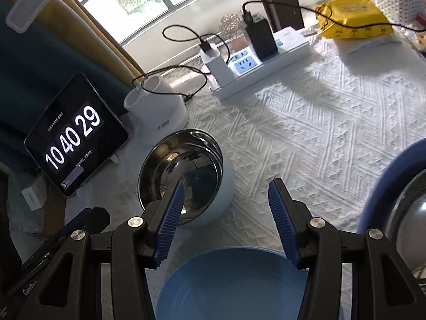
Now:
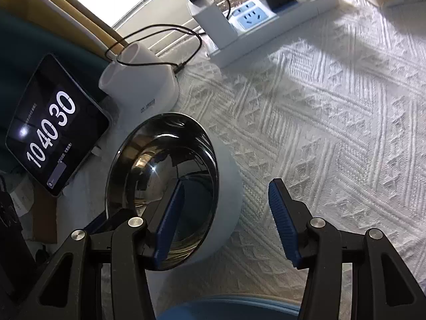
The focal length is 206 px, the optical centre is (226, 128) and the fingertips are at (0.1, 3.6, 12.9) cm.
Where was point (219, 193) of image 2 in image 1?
[221, 182]
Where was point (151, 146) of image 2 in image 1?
[179, 148]
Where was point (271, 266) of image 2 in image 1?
[254, 232]
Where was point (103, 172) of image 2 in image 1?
[119, 175]
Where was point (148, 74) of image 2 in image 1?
[165, 100]
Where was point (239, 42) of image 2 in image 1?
[235, 83]
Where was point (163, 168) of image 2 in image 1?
[183, 163]
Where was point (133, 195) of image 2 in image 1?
[160, 181]
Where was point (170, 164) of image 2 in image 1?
[187, 163]
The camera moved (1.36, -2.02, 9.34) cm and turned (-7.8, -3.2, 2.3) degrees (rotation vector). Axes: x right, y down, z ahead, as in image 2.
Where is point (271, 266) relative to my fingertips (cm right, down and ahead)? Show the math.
Same point in image 1: (254, 232)
Lens distortion: too large to triangulate
Depth by eye ≈ 13.3 cm
Right of the camera ≈ 3.6 cm
Down from the camera ≈ 10.9 cm
Offset = (right, down, depth) - fingertips = (3.6, 10.9, 13.3) - (0.1, 3.6, 12.9) = (3.5, 7.3, 0.4) cm
Between the fingers? no
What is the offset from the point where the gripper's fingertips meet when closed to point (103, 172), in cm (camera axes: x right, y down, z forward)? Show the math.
Same point in image 1: (119, 175)
Lens distortion: too large to triangulate
Depth by eye ≈ 27.8 cm
Right of the camera ≈ -19.5 cm
Down from the camera ≈ 6.9 cm
Offset = (right, down, depth) - fingertips = (-19.5, 6.9, 27.8) - (0.1, 3.6, 12.9) = (-19.6, 3.3, 14.9) cm
Between the fingers? no
